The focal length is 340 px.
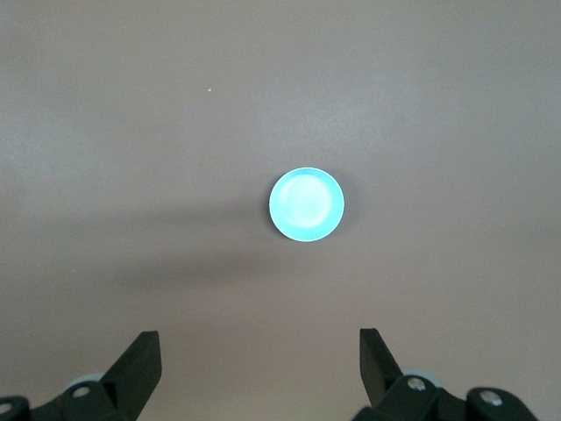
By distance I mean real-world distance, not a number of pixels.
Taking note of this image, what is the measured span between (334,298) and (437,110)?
1.204ft

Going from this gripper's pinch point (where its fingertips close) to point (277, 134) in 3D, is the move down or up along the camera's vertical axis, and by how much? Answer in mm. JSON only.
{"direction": "up", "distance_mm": 188}

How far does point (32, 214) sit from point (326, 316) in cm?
54.5

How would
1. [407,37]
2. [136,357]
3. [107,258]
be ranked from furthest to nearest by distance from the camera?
[107,258]
[407,37]
[136,357]

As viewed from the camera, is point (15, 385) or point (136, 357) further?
point (15, 385)

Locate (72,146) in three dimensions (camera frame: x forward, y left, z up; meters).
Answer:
(0.562, 0.352, 0.110)

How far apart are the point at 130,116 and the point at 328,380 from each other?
1.934 ft

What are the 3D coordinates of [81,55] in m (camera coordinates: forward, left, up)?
(0.539, 0.322, 0.251)

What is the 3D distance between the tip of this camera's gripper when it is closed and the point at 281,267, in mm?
441

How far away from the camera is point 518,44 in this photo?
542 millimetres

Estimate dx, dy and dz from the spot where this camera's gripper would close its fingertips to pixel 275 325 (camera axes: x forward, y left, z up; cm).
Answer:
(45.6, 0.2, -14.9)

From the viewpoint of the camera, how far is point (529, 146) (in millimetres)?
568

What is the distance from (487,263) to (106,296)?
27.07 inches

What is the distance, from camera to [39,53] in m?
0.537

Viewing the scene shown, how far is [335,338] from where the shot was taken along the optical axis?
0.625m

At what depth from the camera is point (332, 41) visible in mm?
540

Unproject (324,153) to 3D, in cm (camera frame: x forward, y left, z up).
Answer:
(57.0, -7.0, 9.9)

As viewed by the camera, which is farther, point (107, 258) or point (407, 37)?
point (107, 258)

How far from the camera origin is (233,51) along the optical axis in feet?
1.775

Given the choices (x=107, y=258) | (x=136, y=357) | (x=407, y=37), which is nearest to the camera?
(x=136, y=357)

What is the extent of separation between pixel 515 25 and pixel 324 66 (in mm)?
311

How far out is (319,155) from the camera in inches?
22.46

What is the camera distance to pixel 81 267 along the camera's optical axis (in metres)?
0.597

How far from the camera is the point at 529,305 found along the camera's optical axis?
0.616 metres

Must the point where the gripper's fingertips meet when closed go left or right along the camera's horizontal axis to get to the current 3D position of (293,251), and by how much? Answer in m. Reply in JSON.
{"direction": "right", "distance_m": 0.029}

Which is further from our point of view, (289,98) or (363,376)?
(289,98)

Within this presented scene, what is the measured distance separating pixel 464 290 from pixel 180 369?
544 millimetres
